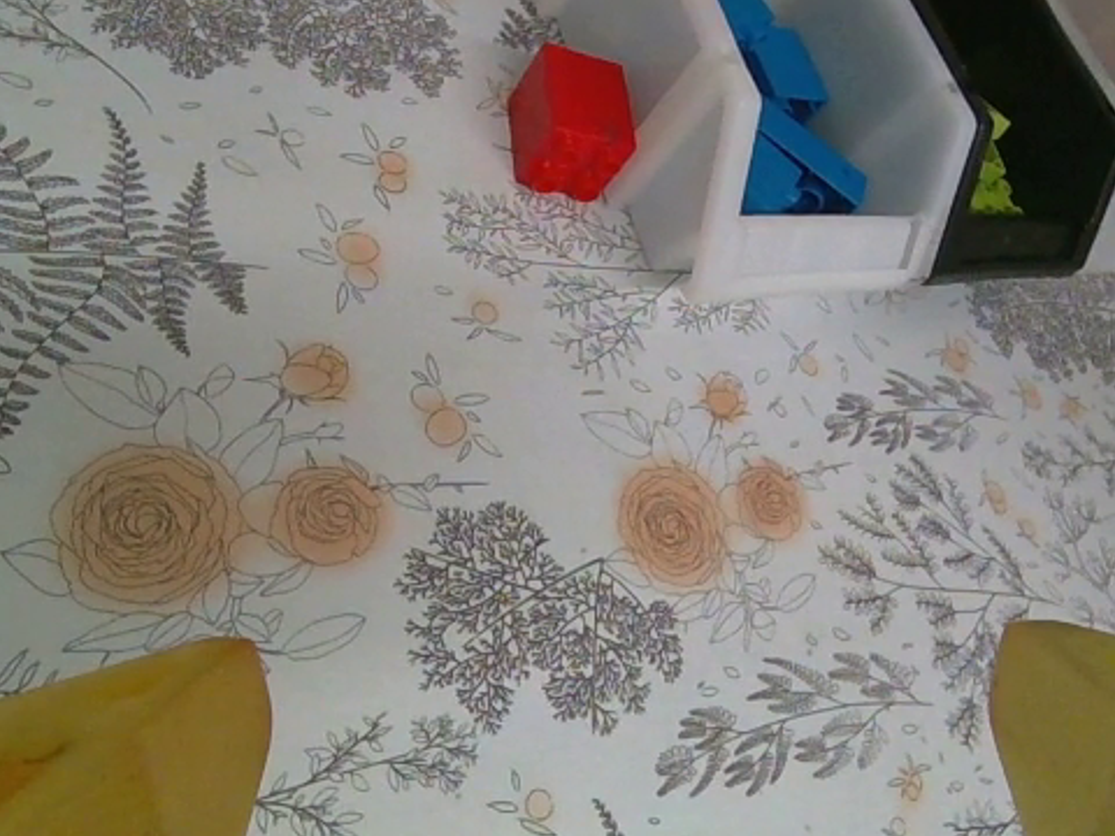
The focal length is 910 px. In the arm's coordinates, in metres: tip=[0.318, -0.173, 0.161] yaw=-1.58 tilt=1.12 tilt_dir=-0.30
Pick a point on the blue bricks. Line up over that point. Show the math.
Blue bricks: pixel (779, 89)
Going straight down, the gripper lands at: (305, 818)
Offset right in the picture: about 0.132 m
Offset up in the picture: about 0.262 m
Picture right, in the arm's axes = (cos(yaw), sin(yaw)) = (cos(-1.58), sin(-1.58)) = (-0.009, -1.000)
Picture up, in the arm's axes = (-sin(yaw), cos(yaw)) = (1.000, -0.009)
Move = offset right * picture right + offset up * picture up = 0.132 * (-0.009, -1.000) + 0.262 * (1.000, -0.009) = (0.261, -0.134) m
Target = tip + move = (0.318, -0.173) + (0.261, -0.134) = (0.579, -0.307) m
Length of the move = sqrt(0.261^2 + (-0.134)^2) = 0.293 m
Lined up already (within 0.02 m)? 0.293 >= 0.02, so no
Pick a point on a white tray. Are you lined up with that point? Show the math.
White tray: pixel (814, 251)
Going straight down, the gripper lands at: (305, 818)
Offset right in the picture: about 0.133 m
Offset up in the picture: about 0.178 m
Picture right, in the arm's axes = (cos(yaw), sin(yaw)) = (cos(-1.58), sin(-1.58)) = (-0.009, -1.000)
Picture up, in the arm's axes = (-sin(yaw), cos(yaw)) = (1.000, -0.009)
Move = offset right * picture right + offset up * picture up = 0.133 * (-0.009, -1.000) + 0.178 * (1.000, -0.009) = (0.177, -0.135) m
Target = tip + move = (0.318, -0.173) + (0.177, -0.135) = (0.495, -0.308) m
Length of the move = sqrt(0.177^2 + (-0.135)^2) = 0.223 m
Lined up (within 0.02 m)? 0.223 >= 0.02, so no
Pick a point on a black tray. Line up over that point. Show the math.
Black tray: pixel (1023, 89)
Going straight down, the gripper lands at: (305, 818)
Offset right in the picture: about 0.270 m
Offset up in the picture: about 0.318 m
Picture right, in the arm's axes = (cos(yaw), sin(yaw)) = (cos(-1.58), sin(-1.58)) = (-0.009, -1.000)
Picture up, in the arm's axes = (-sin(yaw), cos(yaw)) = (1.000, -0.009)
Move = offset right * picture right + offset up * picture up = 0.270 * (-0.009, -1.000) + 0.318 * (1.000, -0.009) = (0.316, -0.273) m
Target = tip + move = (0.318, -0.173) + (0.316, -0.273) = (0.634, -0.446) m
Length of the move = sqrt(0.316^2 + (-0.273)^2) = 0.418 m
Lined up already (within 0.02 m)? 0.418 >= 0.02, so no
